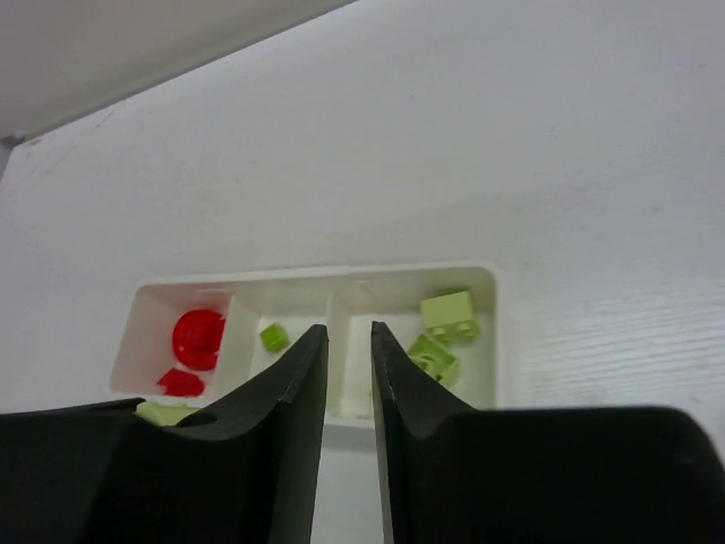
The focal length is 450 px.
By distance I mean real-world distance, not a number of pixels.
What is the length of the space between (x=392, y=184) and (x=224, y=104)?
26.1 centimetres

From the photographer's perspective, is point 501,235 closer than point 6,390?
Yes

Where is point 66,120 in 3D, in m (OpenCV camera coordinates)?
(-0.456, -0.236, 0.675)

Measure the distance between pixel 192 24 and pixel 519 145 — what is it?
438 millimetres

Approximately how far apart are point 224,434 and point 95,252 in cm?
54.0

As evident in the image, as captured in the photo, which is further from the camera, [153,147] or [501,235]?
[153,147]

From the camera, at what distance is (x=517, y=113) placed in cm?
35.8

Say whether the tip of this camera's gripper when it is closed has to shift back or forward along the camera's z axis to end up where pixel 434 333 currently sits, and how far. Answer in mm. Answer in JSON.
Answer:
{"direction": "forward", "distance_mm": 138}

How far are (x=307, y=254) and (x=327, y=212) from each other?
42 millimetres

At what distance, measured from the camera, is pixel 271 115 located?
18.83 inches

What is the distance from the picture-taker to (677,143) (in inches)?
11.79

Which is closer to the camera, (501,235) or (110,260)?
(501,235)

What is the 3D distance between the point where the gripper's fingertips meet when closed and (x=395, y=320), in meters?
0.184

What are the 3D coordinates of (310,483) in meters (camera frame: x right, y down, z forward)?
(-0.014, 0.055, 0.119)

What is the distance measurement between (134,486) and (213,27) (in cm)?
63.1

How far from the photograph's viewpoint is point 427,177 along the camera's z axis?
0.369 meters

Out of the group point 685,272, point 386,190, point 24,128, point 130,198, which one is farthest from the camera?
point 24,128

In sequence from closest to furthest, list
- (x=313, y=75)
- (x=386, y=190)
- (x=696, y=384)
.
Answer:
(x=696, y=384), (x=386, y=190), (x=313, y=75)

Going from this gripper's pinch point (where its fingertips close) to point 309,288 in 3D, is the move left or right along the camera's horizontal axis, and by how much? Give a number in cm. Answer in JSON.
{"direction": "left", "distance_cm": 3.4}

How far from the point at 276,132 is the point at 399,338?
26.5 centimetres

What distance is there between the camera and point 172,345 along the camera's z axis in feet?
1.269

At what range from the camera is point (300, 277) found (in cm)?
30.5

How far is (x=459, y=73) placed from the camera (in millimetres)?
397

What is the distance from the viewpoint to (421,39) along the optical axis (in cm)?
43.1

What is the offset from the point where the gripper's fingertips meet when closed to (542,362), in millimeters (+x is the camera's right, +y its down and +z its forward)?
(118, 36, 134)

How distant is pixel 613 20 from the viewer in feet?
1.162

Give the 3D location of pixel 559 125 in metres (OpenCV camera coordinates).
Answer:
(0.148, -0.114, 0.339)
